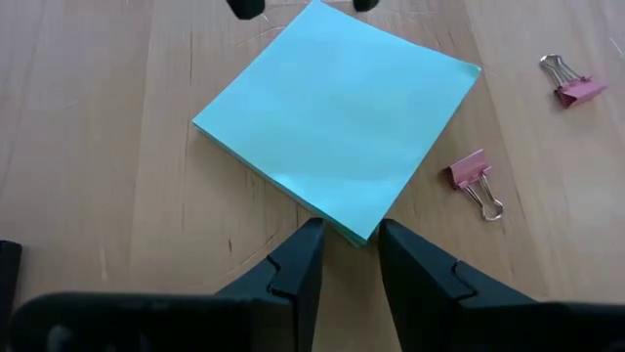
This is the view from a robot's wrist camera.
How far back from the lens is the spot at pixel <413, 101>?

11.7 centimeters

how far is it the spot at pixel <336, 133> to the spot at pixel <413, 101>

3.2 centimeters

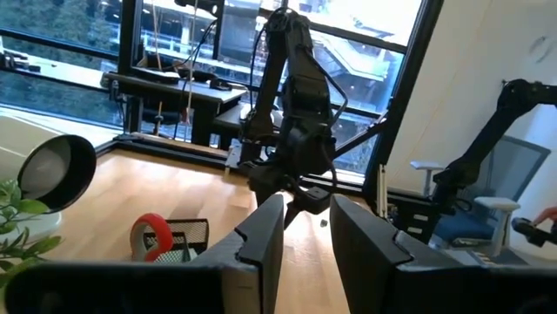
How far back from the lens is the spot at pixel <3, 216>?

26.2 centimeters

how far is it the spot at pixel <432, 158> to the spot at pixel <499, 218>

110.5 centimeters

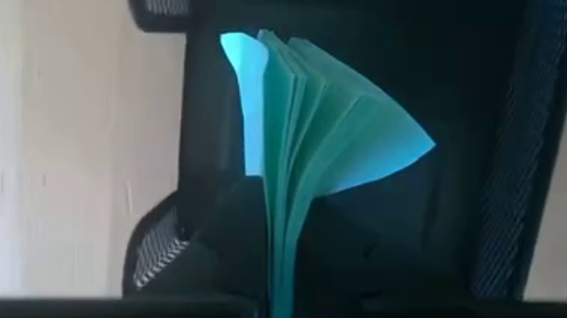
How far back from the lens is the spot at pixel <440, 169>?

15.1 centimeters

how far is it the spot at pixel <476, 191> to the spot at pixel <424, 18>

5.4 centimeters

